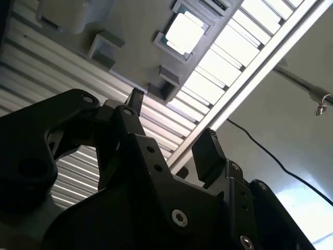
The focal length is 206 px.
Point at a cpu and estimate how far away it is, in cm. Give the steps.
Pixel: (182, 32)
Edge pixels: (171, 23), (197, 41)
Size in pixels = sqrt((197 - 171)^2 + (41 - 23)^2) = 32 px
Actual size ≈ 4.2 cm
Depth = focal length * actual size / size in pixels = 206 * 4.2 / 32 = 27.0 cm
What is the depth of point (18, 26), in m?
0.287
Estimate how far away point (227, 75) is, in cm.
33.0
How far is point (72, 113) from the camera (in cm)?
8.7
